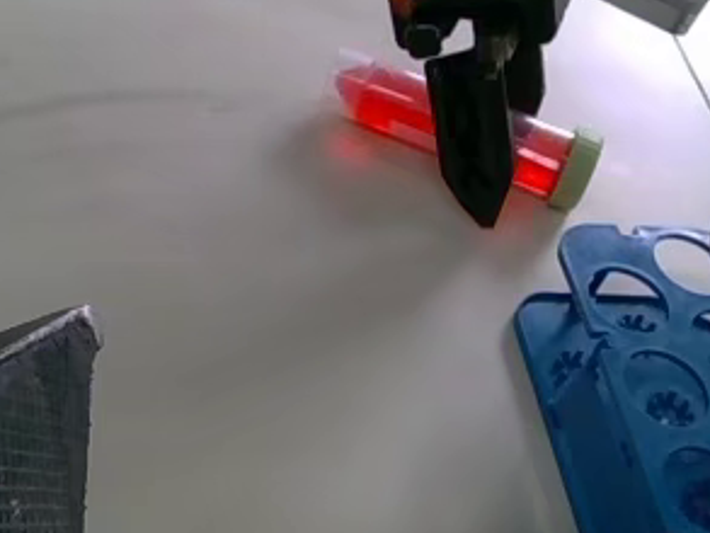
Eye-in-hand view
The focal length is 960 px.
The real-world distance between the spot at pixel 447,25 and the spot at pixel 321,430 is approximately 15 cm.
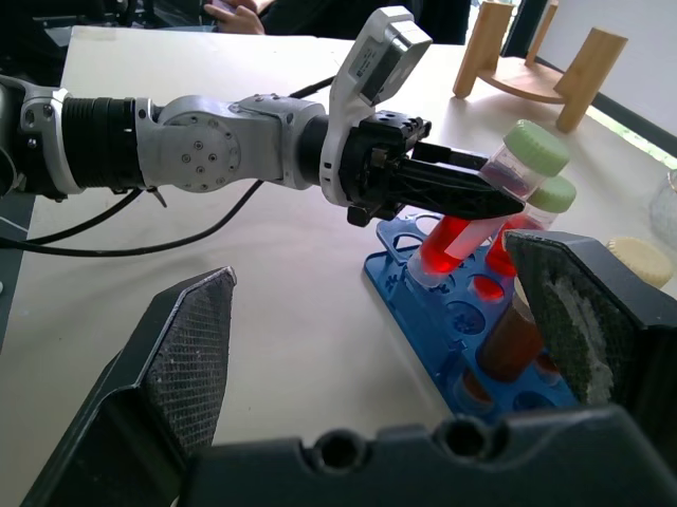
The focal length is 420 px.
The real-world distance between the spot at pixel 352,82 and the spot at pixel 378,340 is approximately 17 cm.
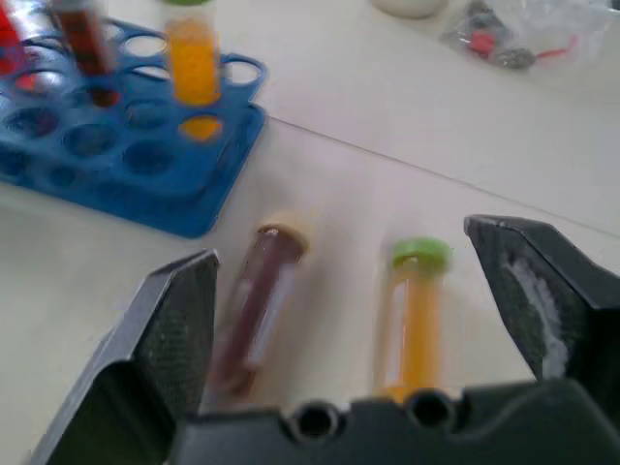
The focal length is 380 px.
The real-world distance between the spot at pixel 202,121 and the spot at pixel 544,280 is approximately 21 cm.
